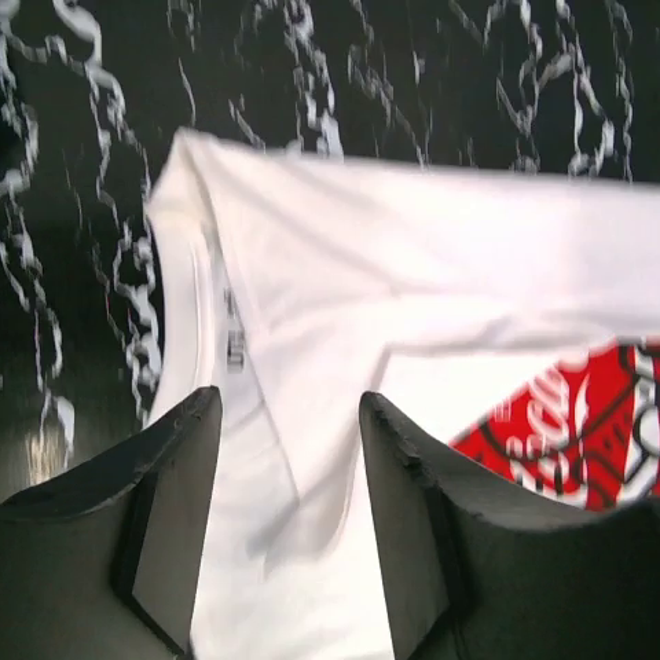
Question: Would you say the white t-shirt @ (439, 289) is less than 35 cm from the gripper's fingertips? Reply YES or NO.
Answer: YES

